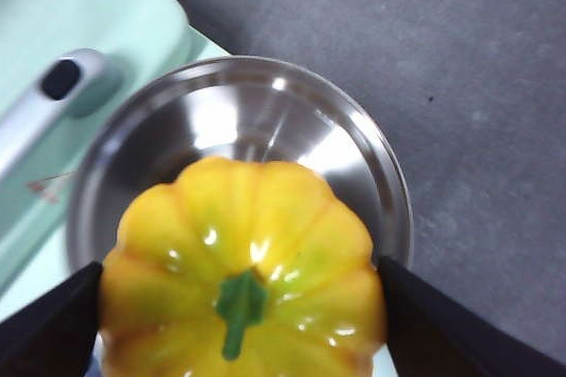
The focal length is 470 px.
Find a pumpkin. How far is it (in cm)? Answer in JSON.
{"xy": [245, 317], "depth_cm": 10.7}
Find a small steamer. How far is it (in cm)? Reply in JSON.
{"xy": [240, 126], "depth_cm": 23.4}
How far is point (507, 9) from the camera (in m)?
0.400
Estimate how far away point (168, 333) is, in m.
0.106
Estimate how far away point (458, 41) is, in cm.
39.2
